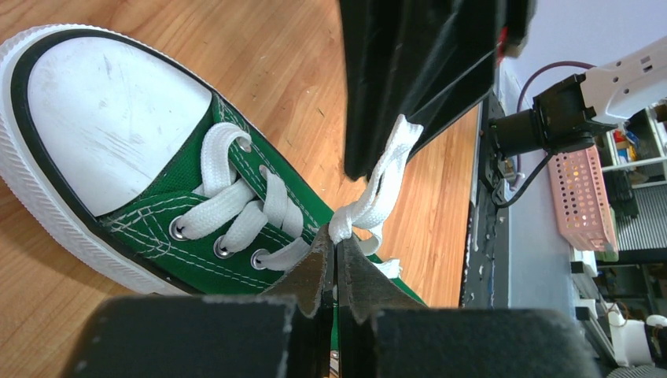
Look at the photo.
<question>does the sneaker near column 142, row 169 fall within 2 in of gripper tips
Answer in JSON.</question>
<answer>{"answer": false}</answer>
